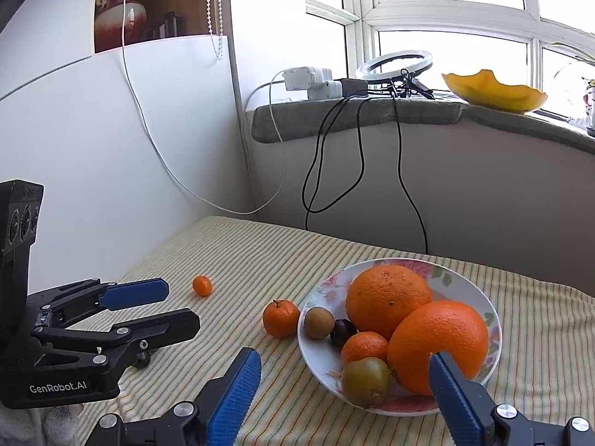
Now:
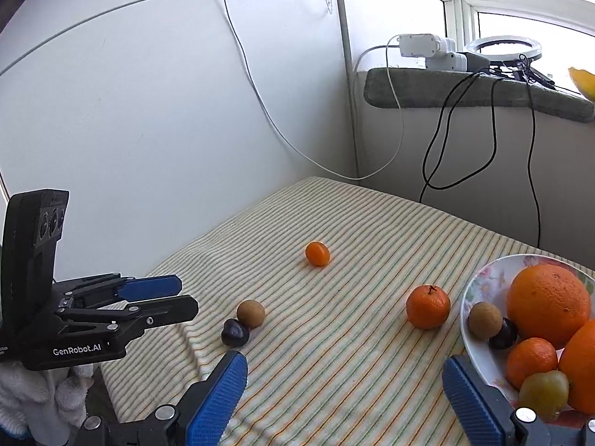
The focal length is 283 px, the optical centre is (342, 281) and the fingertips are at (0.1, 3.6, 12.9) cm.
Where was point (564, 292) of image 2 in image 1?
[390, 287]
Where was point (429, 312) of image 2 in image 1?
[277, 322]
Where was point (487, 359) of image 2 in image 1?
[325, 356]
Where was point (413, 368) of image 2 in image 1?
[270, 370]
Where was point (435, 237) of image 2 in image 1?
[303, 257]
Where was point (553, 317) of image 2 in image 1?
[379, 312]
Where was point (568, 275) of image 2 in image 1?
[401, 272]
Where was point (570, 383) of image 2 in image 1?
[391, 368]
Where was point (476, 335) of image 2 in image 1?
[311, 336]
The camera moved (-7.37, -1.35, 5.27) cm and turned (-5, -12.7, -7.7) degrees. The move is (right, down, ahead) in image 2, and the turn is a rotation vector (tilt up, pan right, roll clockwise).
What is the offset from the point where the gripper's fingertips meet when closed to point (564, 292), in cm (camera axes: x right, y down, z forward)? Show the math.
Same point in image 1: (390, 287)
Lens distortion: too large to triangulate
Depth ≈ 15.7 cm
Right of the camera ≈ 16.0 cm
Down from the camera ≈ 0.8 cm
Offset = (right, down, depth) - fingertips = (16.0, 0.8, 15.7) - (0.1, 3.6, 12.9) = (15.9, -2.8, 2.8) cm
Is that point where the fingertips would close? no
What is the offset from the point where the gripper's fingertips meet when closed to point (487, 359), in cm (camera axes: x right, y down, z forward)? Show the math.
Same point in image 1: (325, 356)
Lens distortion: too large to triangulate
Depth ≈ 17.7 cm
Right of the camera ≈ 10.3 cm
Down from the camera ≈ 5.6 cm
Offset = (right, down, depth) - fingertips = (10.3, 5.6, 17.7) - (0.1, 3.6, 12.9) = (10.2, 2.0, 4.8) cm
Is that point where the fingertips would close? no
